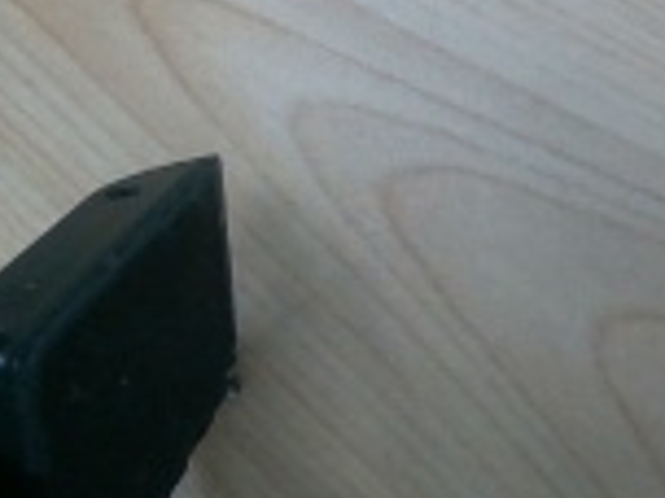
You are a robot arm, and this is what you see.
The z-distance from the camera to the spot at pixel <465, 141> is 0.114 meters.
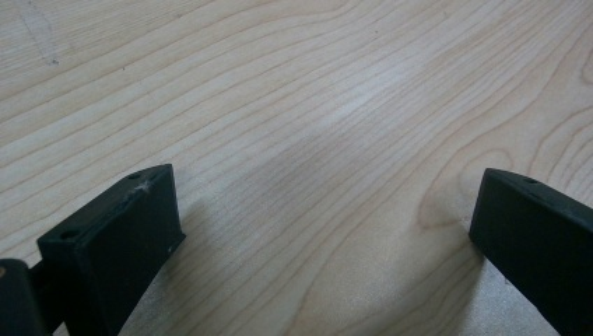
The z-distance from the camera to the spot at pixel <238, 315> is 0.088 meters.
